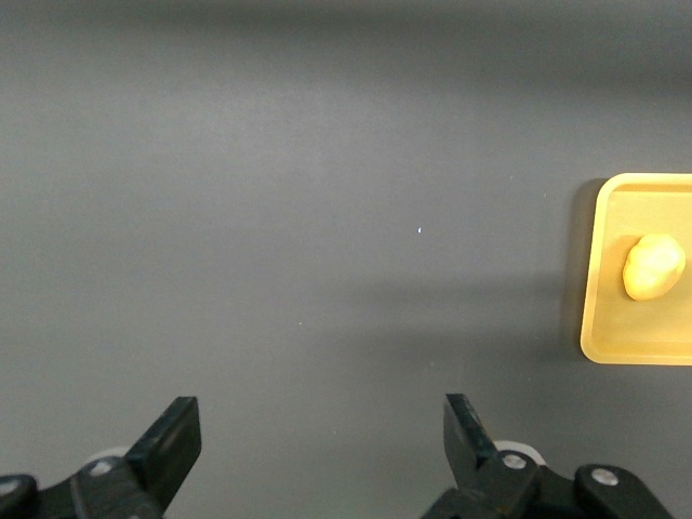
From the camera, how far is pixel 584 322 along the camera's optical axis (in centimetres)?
58.8

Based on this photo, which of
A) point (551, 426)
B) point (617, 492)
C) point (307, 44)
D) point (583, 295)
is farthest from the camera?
point (551, 426)

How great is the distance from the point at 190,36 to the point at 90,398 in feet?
1.840

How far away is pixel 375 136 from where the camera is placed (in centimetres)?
56.9

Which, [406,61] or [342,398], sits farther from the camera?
[342,398]

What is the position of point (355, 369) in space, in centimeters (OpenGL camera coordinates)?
(0.9, -15.9, -63.4)

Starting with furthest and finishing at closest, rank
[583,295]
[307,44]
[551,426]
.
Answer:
1. [551,426]
2. [583,295]
3. [307,44]

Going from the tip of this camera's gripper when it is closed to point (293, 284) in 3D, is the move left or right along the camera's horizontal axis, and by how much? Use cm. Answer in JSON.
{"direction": "left", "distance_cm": 7.1}

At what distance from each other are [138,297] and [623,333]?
71.6 cm

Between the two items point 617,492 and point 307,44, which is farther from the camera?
point 307,44

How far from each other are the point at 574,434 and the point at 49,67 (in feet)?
3.038

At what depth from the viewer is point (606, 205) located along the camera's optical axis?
546 millimetres

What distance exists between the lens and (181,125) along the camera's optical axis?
57.4cm

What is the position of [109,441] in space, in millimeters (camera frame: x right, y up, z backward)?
(-386, -286, -668)

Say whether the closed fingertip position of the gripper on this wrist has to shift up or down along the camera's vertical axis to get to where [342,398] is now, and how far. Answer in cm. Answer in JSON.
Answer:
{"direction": "down", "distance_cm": 14.4}

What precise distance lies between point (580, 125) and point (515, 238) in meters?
0.171

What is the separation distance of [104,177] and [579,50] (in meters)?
0.667

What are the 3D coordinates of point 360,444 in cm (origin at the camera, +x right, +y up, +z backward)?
(1.8, -28.4, -65.7)

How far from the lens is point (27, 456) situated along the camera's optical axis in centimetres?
67.7

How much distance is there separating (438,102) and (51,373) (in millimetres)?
707

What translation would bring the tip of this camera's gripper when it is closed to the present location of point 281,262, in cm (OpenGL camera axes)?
(-8.7, 6.5, -44.2)

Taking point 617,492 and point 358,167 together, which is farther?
point 358,167

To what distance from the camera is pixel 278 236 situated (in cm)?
59.9

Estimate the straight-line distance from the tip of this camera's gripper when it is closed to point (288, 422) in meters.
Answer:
0.530

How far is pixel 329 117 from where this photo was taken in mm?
566

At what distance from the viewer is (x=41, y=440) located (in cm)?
67.1

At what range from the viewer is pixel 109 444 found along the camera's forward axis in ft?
2.197
